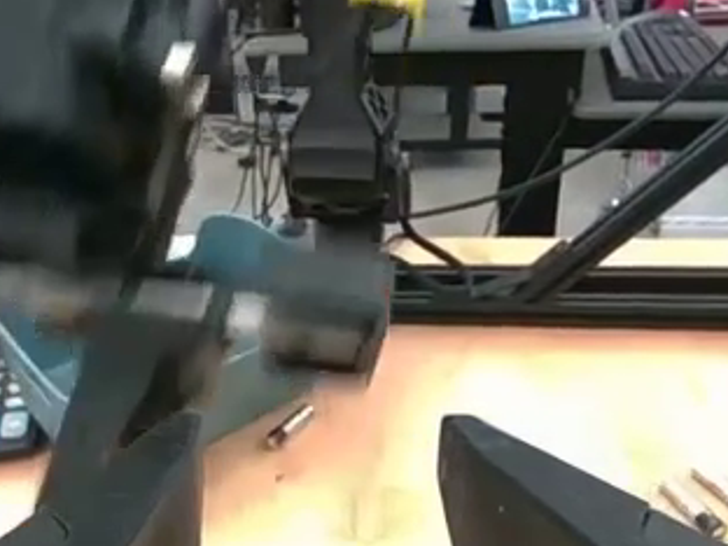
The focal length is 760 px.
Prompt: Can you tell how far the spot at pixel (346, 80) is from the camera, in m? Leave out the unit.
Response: 0.525

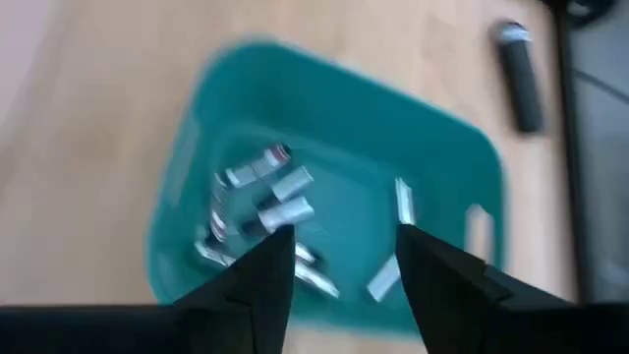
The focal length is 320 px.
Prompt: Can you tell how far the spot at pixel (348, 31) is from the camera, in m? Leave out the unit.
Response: 0.286

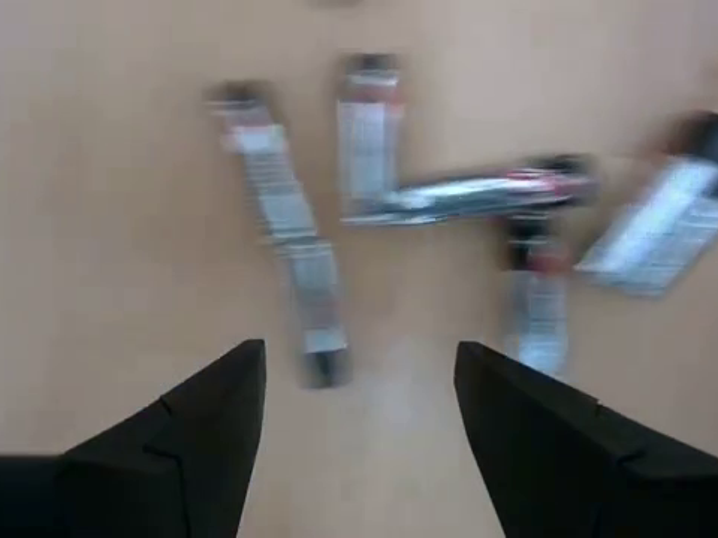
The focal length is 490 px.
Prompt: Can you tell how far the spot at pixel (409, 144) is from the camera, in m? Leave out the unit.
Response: 0.132

